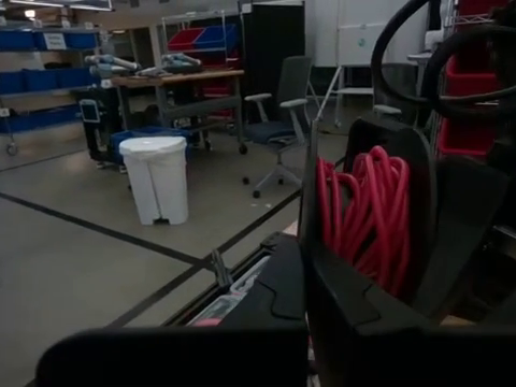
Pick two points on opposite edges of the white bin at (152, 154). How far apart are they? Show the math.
Physical size: about 38.3 cm
Edge pixels: (130, 181), (185, 180)
Size in pixels = sqrt((185 - 130)^2 + (181 - 180)^2) = 55 px
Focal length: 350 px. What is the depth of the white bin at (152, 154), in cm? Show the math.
Depth = focal length * physical size / size in pixels = 350 * 38.3 / 55 = 243.7 cm
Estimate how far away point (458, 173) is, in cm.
13.2
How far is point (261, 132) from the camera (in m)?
3.016
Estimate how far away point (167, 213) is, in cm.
258.3
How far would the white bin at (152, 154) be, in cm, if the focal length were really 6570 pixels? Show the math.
Depth = focal length * physical size / size in pixels = 6570 * 38.3 / 55 = 4575.1 cm
